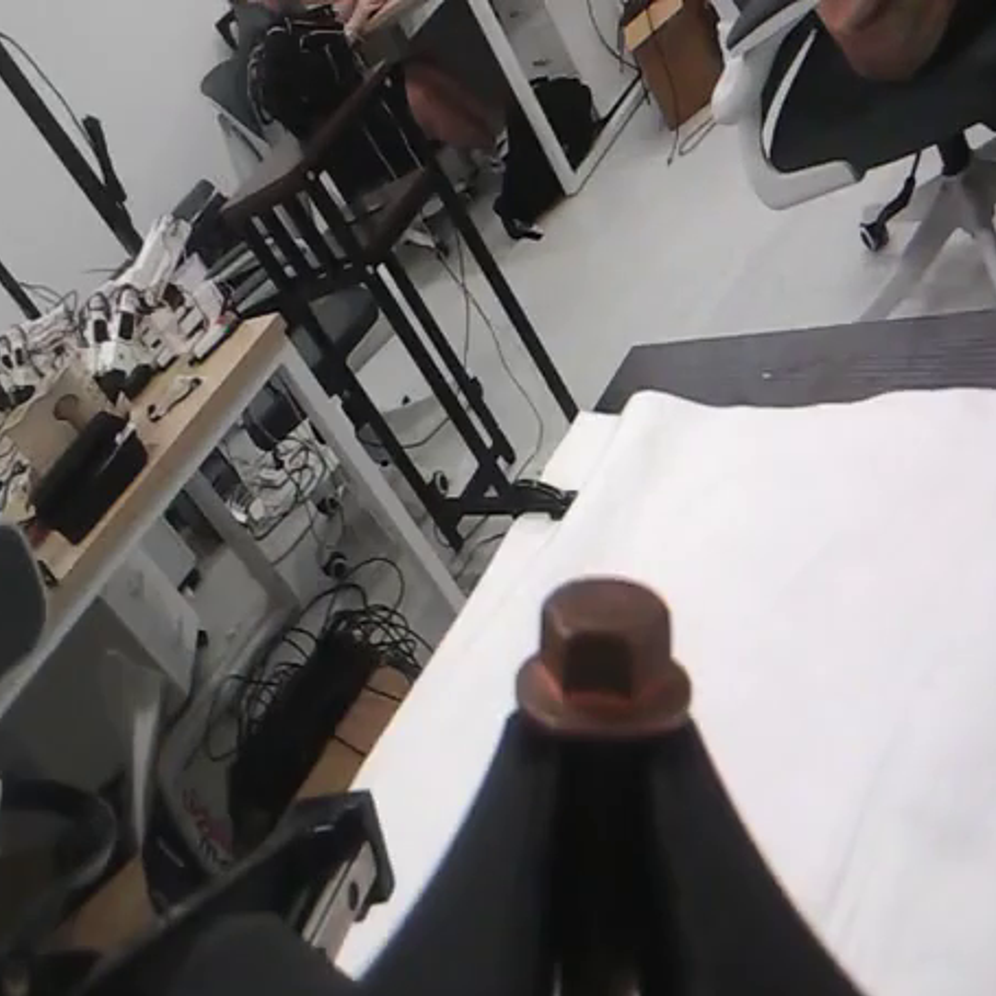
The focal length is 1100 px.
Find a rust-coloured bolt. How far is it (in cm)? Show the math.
Position in the image: (605, 677)
Endpoints: (603, 578), (603, 734)
Size in pixels = 734 − 578 = 156 px
True size ≈ 1.6 cm
Depth = focal length × true size ÷ size in pixels = 1100 × 1.6 ÷ 156 = 11.3 cm
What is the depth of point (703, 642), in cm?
56.5
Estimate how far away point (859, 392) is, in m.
0.64
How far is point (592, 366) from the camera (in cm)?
256.7
